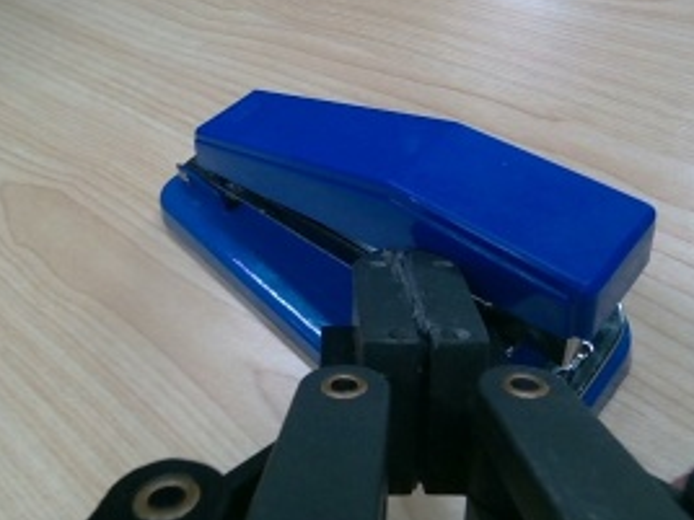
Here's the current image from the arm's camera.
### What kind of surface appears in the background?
A light wood-grain surface

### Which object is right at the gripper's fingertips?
A blue stapler

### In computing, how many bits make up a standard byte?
A standard byte is made up of eight bits.

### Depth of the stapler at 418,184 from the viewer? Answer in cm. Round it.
Around 10 cm

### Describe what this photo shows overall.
A blue stapler lies on a light wood-grain surface. In the foreground, a black gripper with brass-coloured rings at its joints reaches toward it, with its two fingers close together in front of the stapler's side.

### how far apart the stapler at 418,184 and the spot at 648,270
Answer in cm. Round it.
Around 8 cm

